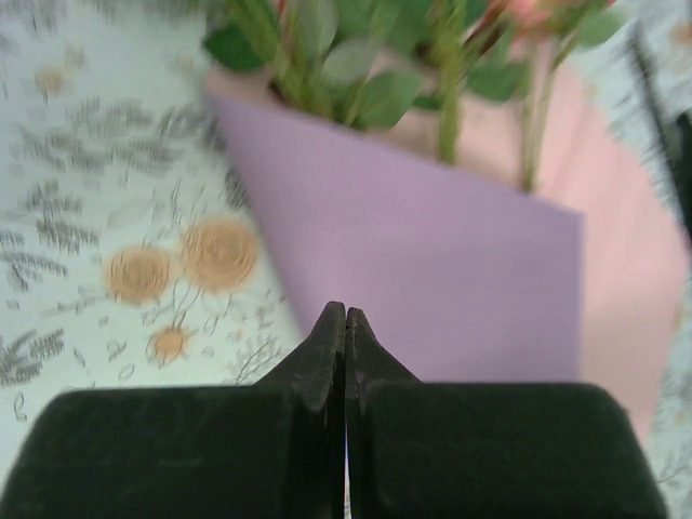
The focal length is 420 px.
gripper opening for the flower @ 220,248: 39 millimeters
